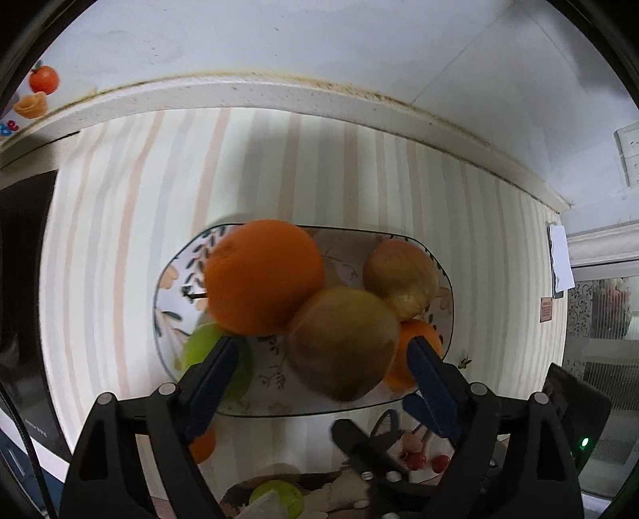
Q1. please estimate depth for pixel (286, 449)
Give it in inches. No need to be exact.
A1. Roughly 8 in from the viewpoint.

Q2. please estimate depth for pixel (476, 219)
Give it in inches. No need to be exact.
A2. Roughly 11 in from the viewpoint.

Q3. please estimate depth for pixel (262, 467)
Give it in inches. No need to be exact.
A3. Roughly 8 in from the viewpoint.

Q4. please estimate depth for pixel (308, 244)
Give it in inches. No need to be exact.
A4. Roughly 6 in from the viewpoint.

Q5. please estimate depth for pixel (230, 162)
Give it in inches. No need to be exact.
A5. Roughly 8 in from the viewpoint.

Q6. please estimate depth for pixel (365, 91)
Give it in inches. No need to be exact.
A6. Roughly 8 in from the viewpoint.

